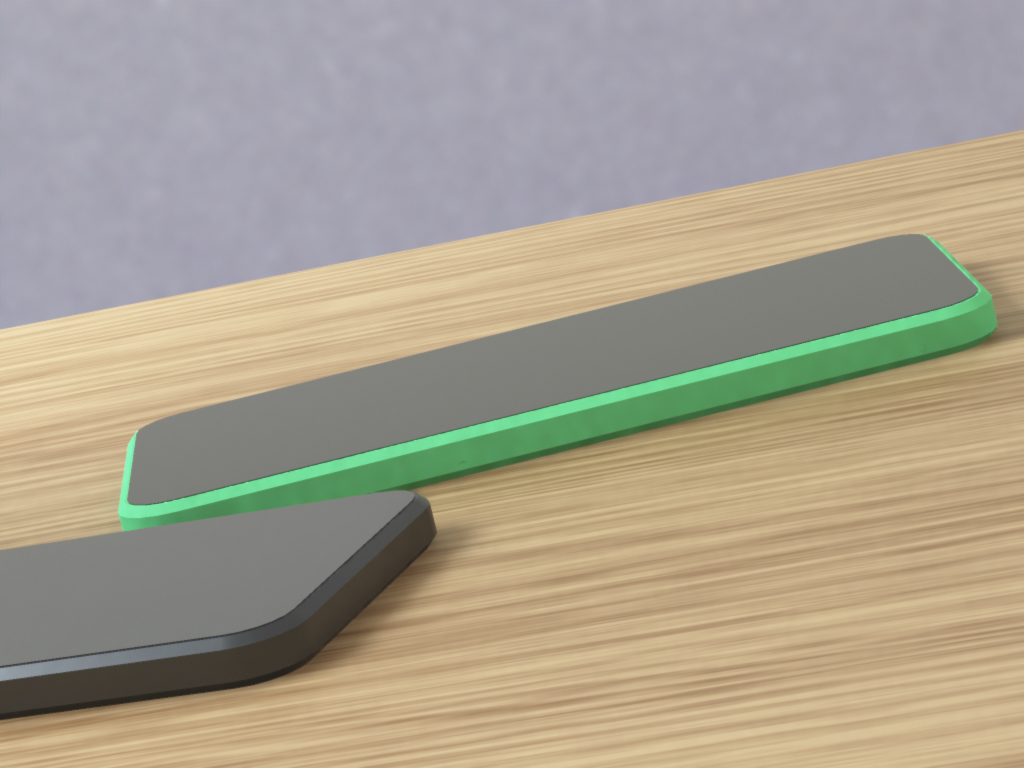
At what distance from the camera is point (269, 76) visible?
4325 millimetres

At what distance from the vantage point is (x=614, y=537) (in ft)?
2.010

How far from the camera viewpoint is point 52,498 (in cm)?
73.6

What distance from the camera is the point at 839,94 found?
15.046 ft

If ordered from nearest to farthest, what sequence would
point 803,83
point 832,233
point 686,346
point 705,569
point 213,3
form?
point 705,569
point 686,346
point 832,233
point 213,3
point 803,83

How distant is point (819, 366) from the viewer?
2.210 feet

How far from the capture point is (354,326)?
2.714 ft

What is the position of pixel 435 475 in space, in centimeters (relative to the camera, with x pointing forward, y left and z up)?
(67.3, 1.3, -1.5)

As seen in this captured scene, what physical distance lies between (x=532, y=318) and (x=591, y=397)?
4.68 inches

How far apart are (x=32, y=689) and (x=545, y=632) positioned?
7.9 centimetres

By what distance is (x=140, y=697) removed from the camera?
0.585 meters

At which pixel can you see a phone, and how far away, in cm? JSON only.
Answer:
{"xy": [560, 383], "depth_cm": 68.9}

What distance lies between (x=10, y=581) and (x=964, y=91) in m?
4.066

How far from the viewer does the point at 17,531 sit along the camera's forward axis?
2.350 feet

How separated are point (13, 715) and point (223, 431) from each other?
0.132 m

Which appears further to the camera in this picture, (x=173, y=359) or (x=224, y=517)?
(x=173, y=359)

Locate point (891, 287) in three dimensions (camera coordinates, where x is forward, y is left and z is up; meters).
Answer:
(0.700, -0.067, 0.017)

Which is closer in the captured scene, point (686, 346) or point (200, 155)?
point (686, 346)
